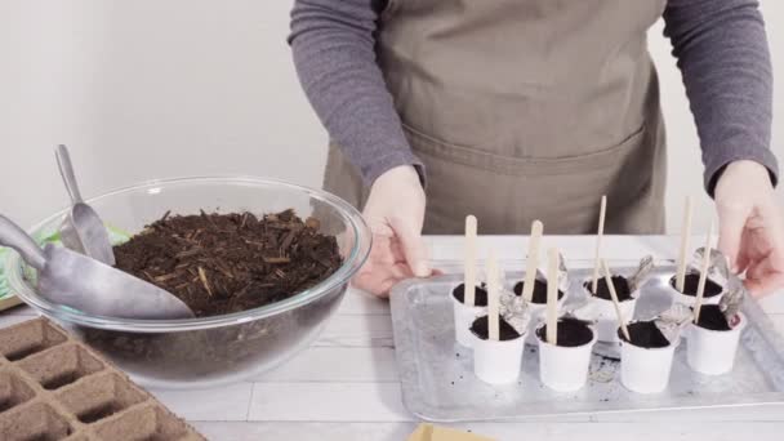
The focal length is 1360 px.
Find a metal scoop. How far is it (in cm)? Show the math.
Position in the image: (81, 218)
Endpoints: (57, 146), (102, 262)
Span in pixels = sqrt((102 - 57)^2 + (262 - 146)^2) = 124 px
Real span ≈ 11.1 cm
Depth = focal length * real span / span in pixels = 1360 * 11.1 / 124 = 121.7 cm
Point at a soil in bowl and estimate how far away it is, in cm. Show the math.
Position in the image: (231, 259)
Endpoints: (117, 259), (339, 257)
Span in pixels = sqrt((339 - 117)^2 + (259 - 257)^2) = 222 px
Real span ≈ 19.9 cm
Depth = focal length * real span / span in pixels = 1360 * 19.9 / 222 = 121.9 cm
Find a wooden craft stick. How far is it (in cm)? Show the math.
Position in the image: (703, 276)
Endpoints: (695, 323), (712, 221)
Span in pixels = sqrt((712 - 695)^2 + (323 - 221)^2) = 103 px
Real span ≈ 9.2 cm
Depth = focal length * real span / span in pixels = 1360 * 9.2 / 103 = 121.5 cm
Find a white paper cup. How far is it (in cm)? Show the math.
Position in the image: (564, 364)
Endpoints: (539, 366), (589, 361)
Span in pixels = sqrt((589 - 539)^2 + (366 - 361)^2) = 50 px
Real span ≈ 4.4 cm
Depth = focal length * real span / span in pixels = 1360 * 4.4 / 50 = 119.7 cm
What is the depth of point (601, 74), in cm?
150.3
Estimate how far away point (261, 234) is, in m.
1.268
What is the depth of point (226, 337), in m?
1.119
